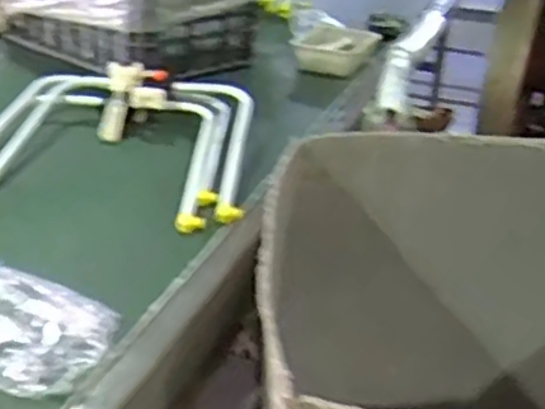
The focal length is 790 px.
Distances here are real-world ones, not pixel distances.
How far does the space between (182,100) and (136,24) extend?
1.020ft

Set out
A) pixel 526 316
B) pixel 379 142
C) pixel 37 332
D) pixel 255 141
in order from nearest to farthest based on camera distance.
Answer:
pixel 37 332 < pixel 379 142 < pixel 255 141 < pixel 526 316

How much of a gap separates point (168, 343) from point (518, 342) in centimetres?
114.2

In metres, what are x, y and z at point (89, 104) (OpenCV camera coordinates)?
(-0.397, -0.216, 1.715)

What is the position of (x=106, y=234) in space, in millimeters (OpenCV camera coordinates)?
(-347, 62, 1650)

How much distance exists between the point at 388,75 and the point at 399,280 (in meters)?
1.038

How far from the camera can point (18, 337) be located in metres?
0.971

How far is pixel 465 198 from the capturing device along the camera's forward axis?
5.365ft

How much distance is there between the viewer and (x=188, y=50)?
80.94 inches

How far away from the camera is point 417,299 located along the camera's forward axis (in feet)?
5.296

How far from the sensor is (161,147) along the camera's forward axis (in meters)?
1.683

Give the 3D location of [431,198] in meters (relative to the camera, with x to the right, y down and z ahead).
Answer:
(0.334, -0.012, 1.662)

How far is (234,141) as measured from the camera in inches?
63.90

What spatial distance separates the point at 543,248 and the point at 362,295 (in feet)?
1.346

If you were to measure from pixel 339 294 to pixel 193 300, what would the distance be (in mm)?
567

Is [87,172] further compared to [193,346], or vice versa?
[87,172]

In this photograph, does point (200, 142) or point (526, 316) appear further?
point (526, 316)

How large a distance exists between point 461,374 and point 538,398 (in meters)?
0.173

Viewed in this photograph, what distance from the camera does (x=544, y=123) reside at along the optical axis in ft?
5.908

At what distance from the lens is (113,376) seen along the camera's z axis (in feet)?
3.359

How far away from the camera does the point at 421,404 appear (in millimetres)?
1781

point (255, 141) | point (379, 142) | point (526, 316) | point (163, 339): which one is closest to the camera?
point (163, 339)

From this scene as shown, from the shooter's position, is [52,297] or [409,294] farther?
[409,294]
